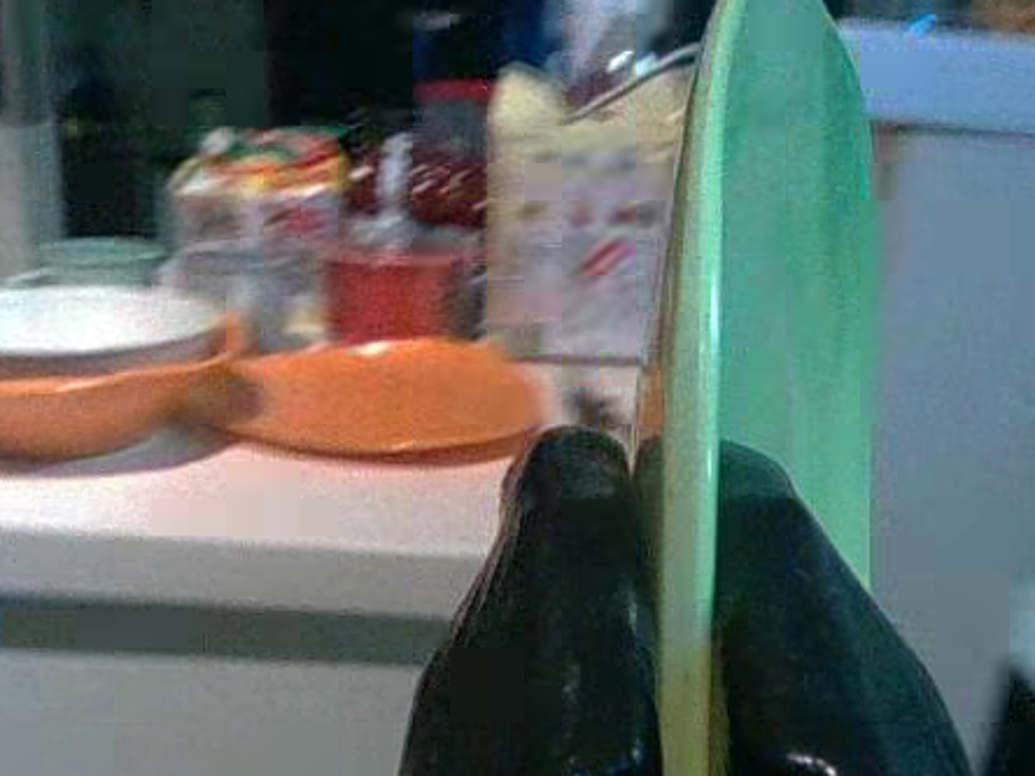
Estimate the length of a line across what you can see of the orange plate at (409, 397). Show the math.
True span: about 21.2 cm
Endpoints: (201, 411), (531, 389)
Span in the image = sqrt((531 - 201)^2 + (411 - 389)^2) = 331 px
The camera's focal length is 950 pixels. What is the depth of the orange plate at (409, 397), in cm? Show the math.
Distance from the camera = focal length * true span / span in the image = 950 * 21.2 / 331 = 60.8 cm
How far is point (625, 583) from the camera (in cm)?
6.5
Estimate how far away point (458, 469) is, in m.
0.52
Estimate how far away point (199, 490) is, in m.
0.47
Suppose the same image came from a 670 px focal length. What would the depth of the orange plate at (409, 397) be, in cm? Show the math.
Distance from the camera = focal length * true span / span in the image = 670 * 21.2 / 331 = 42.9 cm
